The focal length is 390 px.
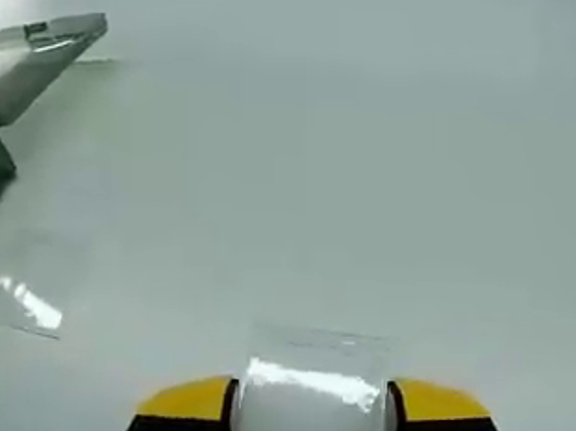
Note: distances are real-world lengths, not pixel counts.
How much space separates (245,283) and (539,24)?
373 mm

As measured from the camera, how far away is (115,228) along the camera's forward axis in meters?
0.167

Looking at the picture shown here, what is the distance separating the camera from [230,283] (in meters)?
0.148

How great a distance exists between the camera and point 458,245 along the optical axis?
153mm

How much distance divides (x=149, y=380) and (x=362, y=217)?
0.108 metres

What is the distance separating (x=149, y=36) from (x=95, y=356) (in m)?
0.259

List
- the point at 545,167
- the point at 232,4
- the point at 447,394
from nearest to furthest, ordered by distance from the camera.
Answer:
the point at 447,394, the point at 545,167, the point at 232,4

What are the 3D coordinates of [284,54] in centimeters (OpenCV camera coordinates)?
(-0.3, -10.9, 24.9)

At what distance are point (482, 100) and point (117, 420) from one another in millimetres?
251

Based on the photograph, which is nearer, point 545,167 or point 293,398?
point 293,398

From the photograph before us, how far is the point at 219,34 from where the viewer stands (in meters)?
0.275

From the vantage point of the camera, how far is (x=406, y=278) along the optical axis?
5.73 inches

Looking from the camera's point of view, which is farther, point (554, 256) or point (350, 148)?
point (350, 148)

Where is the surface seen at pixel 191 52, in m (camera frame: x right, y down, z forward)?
(-0.070, -0.118, 0.260)

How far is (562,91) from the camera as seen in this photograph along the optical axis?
8.76 inches

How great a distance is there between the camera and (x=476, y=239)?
15.4 centimetres

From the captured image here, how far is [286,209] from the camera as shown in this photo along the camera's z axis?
0.552 feet

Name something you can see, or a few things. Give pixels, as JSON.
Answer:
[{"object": "small clear divider", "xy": [312, 394]}]
